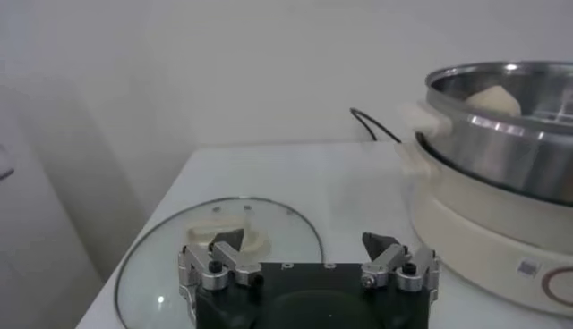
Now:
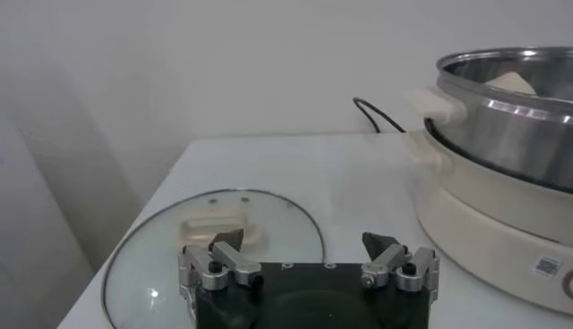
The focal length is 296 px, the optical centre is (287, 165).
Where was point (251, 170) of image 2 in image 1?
[252, 178]
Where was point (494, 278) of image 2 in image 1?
[481, 280]
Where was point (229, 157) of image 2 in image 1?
[231, 166]
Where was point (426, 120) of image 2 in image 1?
[417, 133]
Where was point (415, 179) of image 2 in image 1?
[410, 186]
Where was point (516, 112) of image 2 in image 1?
[496, 128]
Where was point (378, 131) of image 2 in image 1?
[374, 139]
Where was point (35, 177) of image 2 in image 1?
[44, 186]
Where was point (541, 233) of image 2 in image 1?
[521, 238]
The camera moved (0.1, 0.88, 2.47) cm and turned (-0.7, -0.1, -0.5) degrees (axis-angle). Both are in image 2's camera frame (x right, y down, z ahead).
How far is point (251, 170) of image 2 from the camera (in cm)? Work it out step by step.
Same point in image 1: (252, 178)
Lens distortion: small
Corrected for the turn = (252, 178) rotated by (0.7, 0.1, 0.5) degrees = (252, 174)
Parallax in y = 174 - 170 = 4 px, too small to triangulate
Estimated depth ~ 58.1 cm
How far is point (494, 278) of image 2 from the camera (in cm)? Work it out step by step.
Same point in image 1: (481, 280)
Lens distortion: small
Corrected for the turn = (481, 280) rotated by (0.7, 0.1, 0.5) degrees = (480, 278)
Parallax in x = 480 - 494 = -14 px
Pixels from centre = 480 - 287 = 193 px
Depth = (focal length * move right - pixels from centre * move ahead) / parallax = (296 * 0.1 - 193 * 2.47) / (-14) = (29.6 - 476.71) / (-14) = -447.11 / (-14) = 31.9 cm
